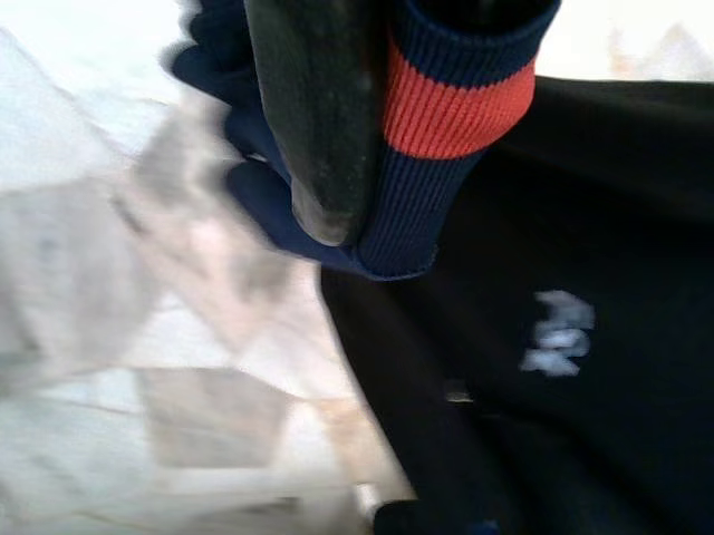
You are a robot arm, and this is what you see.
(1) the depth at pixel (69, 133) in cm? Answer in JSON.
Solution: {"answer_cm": 59}
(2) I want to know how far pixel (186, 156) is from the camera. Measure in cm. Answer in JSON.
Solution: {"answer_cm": 64}
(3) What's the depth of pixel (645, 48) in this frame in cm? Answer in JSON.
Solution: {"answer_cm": 75}
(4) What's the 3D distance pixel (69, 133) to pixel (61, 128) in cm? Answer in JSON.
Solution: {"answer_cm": 1}
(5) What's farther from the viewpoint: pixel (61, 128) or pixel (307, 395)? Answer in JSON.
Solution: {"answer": "pixel (307, 395)"}
